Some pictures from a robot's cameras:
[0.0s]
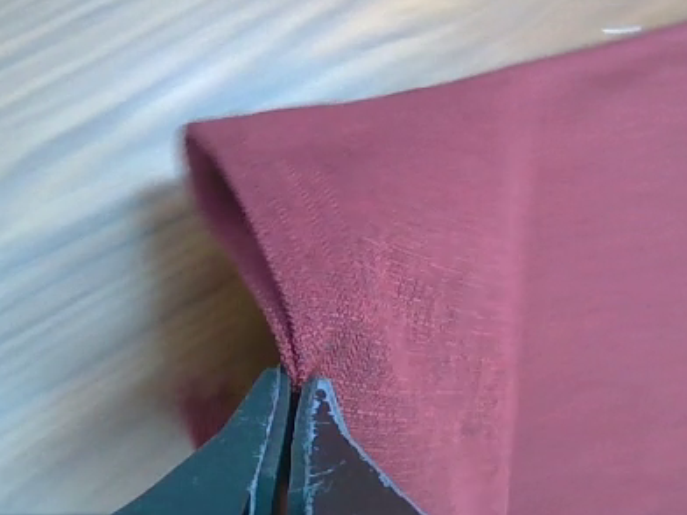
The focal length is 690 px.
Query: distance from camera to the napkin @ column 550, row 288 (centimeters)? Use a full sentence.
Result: The camera's distance to the napkin @ column 550, row 288 comes out to 32.2 centimeters.
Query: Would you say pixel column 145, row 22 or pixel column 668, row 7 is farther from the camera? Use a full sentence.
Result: Comparing how far pixel column 145, row 22 and pixel column 668, row 7 are from the camera, the farther is pixel column 668, row 7.
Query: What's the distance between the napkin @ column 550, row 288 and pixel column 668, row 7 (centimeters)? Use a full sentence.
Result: The straight-line distance between the napkin @ column 550, row 288 and pixel column 668, row 7 is 16.7 centimeters.
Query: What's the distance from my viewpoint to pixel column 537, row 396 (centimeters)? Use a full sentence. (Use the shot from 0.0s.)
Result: The picture puts pixel column 537, row 396 at a depth of 31.3 centimeters.
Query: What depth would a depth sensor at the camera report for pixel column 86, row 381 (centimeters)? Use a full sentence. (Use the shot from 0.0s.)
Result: Pixel column 86, row 381 sits 24.9 centimeters from the camera.
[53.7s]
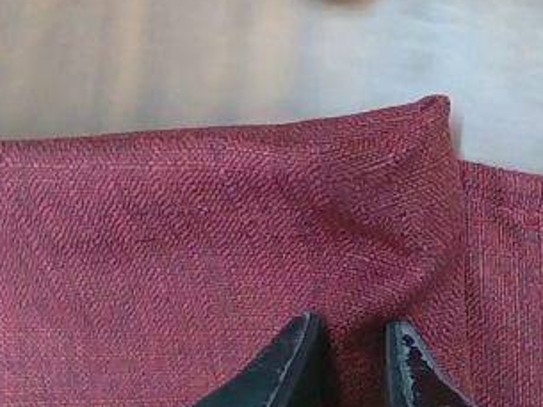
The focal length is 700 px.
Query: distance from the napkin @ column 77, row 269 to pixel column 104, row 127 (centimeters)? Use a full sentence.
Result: The direct distance between the napkin @ column 77, row 269 and pixel column 104, row 127 works out to 3.6 centimeters.
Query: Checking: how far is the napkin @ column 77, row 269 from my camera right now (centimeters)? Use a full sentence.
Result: From the viewpoint of this photo, the napkin @ column 77, row 269 is 17.3 centimeters away.
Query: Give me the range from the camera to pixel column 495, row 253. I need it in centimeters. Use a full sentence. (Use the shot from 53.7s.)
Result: Pixel column 495, row 253 has a depth from the camera of 15.0 centimeters.
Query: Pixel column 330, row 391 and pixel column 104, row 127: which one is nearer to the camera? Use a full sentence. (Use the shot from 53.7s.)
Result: Looking at pixel column 330, row 391 and pixel column 104, row 127, what sits nearer the lens is pixel column 330, row 391.
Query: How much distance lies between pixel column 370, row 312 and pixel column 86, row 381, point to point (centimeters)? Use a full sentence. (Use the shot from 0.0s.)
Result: A straight line from pixel column 370, row 312 to pixel column 86, row 381 would be 10.9 centimeters long.
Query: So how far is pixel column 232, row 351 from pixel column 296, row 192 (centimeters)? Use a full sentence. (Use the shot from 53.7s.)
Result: The 3D distance between pixel column 232, row 351 and pixel column 296, row 192 comes to 4.3 centimeters.
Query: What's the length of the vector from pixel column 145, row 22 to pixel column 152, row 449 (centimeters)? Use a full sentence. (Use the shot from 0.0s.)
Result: The straight-line distance between pixel column 145, row 22 and pixel column 152, row 449 is 16.4 centimeters.
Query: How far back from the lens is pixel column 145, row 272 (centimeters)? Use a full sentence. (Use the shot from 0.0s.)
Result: The camera sees pixel column 145, row 272 at a depth of 25.9 centimeters.
